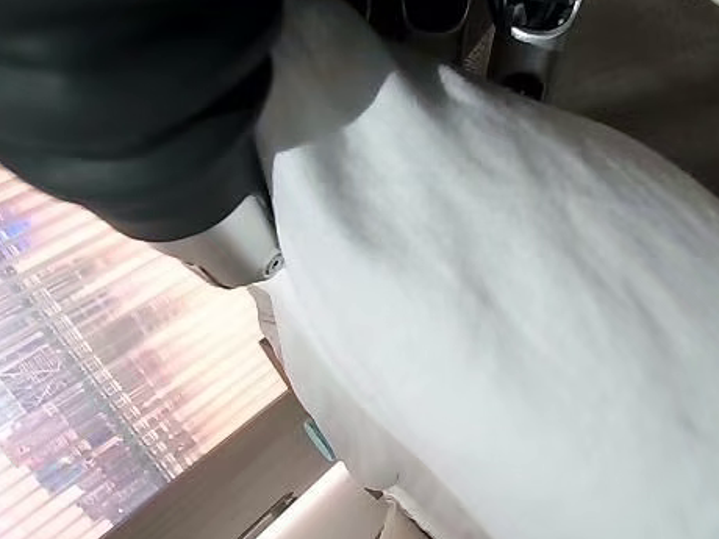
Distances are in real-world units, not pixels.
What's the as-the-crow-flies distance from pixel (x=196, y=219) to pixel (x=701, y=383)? 79 millimeters
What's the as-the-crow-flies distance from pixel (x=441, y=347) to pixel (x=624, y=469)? 34 millimeters
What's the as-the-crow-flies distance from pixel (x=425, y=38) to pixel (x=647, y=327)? 71 millimeters
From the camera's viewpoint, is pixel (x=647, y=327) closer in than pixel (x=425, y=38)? Yes.
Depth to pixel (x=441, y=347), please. 73 millimeters or so.
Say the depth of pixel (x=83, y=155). 65 millimeters, roughly.
